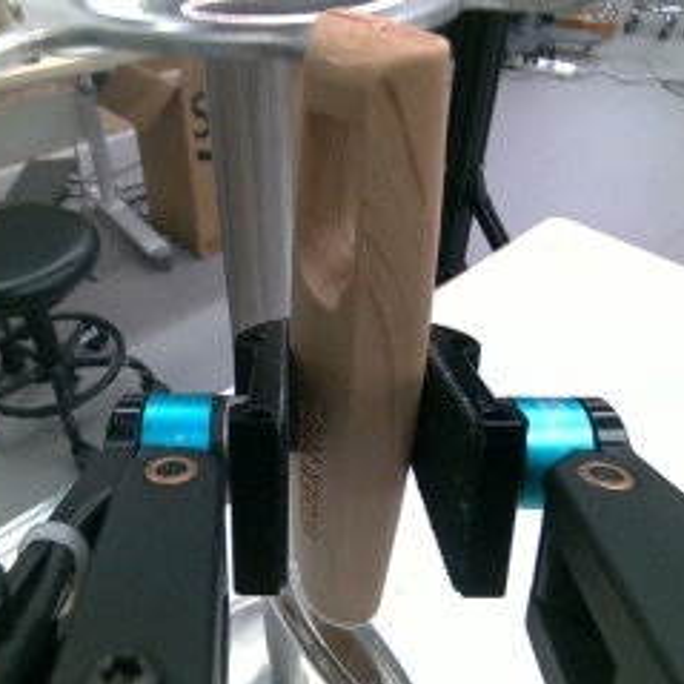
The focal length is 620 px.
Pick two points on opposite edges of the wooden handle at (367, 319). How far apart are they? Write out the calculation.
Actual size ≈ 1.9 cm
Endpoints: (292, 315), (426, 323)
Size in pixels = sqrt((426 - 292)^2 + (323 - 315)^2) = 134 px
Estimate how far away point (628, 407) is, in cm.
56.2
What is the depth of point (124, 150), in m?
2.469
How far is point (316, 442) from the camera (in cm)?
9.6
